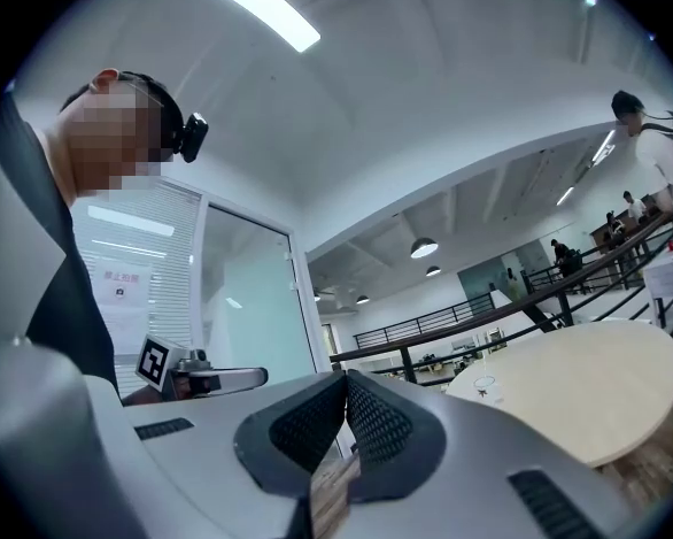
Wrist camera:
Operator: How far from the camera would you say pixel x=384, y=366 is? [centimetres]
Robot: Pixel x=384, y=366 sits about 679.0 cm away.
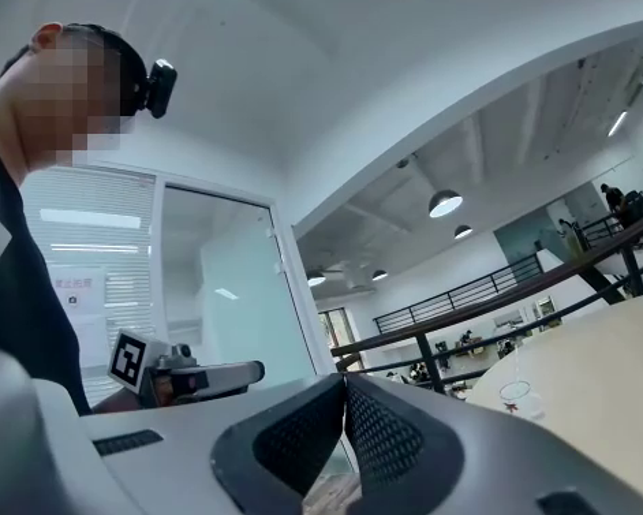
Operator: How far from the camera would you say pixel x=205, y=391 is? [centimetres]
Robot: Pixel x=205, y=391 sits about 20.7 cm away.
